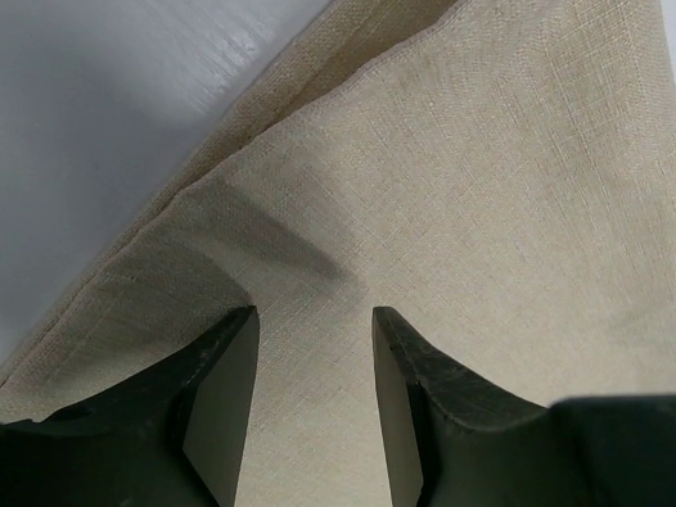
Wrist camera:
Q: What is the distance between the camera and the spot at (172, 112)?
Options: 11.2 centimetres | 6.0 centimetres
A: 11.2 centimetres
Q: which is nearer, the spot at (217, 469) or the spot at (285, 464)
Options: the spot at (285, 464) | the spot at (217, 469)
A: the spot at (217, 469)
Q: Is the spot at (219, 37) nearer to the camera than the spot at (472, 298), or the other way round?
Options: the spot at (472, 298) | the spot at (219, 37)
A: the spot at (219, 37)
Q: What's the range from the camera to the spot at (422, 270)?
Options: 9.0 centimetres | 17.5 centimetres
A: 17.5 centimetres
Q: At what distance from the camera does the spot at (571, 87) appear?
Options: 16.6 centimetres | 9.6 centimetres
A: 16.6 centimetres
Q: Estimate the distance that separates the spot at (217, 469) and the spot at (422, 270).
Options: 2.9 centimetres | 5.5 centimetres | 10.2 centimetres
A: 10.2 centimetres
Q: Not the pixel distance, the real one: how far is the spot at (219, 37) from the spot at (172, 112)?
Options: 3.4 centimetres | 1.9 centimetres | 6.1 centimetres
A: 1.9 centimetres
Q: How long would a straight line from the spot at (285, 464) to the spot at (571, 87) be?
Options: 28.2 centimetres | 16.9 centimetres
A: 16.9 centimetres
